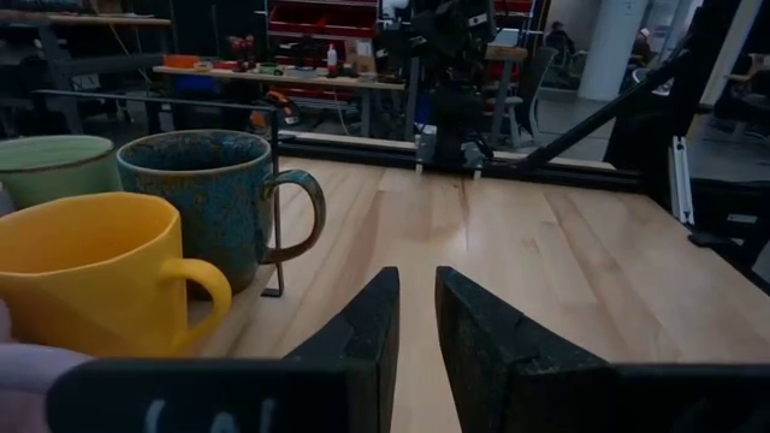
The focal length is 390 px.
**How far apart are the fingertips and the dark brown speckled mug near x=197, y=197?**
18.9 cm

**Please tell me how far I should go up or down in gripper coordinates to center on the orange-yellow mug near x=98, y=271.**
2.6 cm down

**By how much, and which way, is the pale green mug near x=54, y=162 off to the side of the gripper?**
25.5 cm left

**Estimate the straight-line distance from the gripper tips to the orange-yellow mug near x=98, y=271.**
15.5 cm

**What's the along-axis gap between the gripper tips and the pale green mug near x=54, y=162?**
18.2 cm

